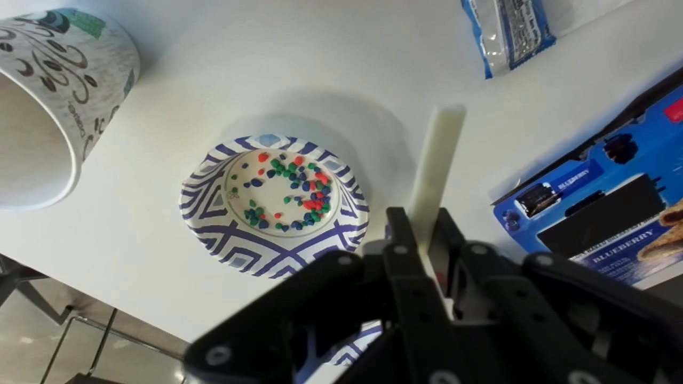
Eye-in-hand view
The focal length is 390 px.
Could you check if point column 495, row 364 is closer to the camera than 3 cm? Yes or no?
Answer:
No.
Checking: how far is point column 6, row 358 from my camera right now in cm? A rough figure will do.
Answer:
Around 184 cm.
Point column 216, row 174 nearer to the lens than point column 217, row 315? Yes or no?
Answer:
Yes.
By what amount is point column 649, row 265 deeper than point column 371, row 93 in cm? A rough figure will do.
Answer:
Around 6 cm.
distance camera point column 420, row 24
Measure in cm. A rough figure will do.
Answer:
Around 26 cm.
